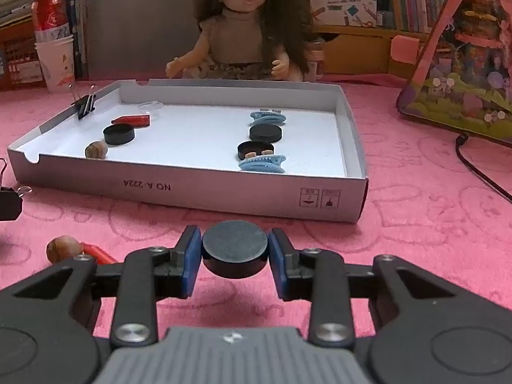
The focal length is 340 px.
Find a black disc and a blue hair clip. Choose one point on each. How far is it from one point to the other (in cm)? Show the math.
Black disc: at (233, 246), depth ≈ 13.4 cm
Blue hair clip: at (274, 161), depth ≈ 28.1 cm
Offset in the image plane ≈ 4.5 cm
Depth offset = 28.1 - 13.4 = 14.7 cm
Total distance = sqrt(offset in the image plane^2 + depth offset^2) = sqrt(4.5^2 + 14.7^2) = 15.4 cm
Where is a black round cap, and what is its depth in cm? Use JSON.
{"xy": [119, 134], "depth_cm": 34.1}
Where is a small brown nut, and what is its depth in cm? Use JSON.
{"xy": [63, 248], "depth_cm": 18.2}
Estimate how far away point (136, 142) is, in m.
0.348
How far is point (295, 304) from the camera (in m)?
0.167
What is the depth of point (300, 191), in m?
0.219
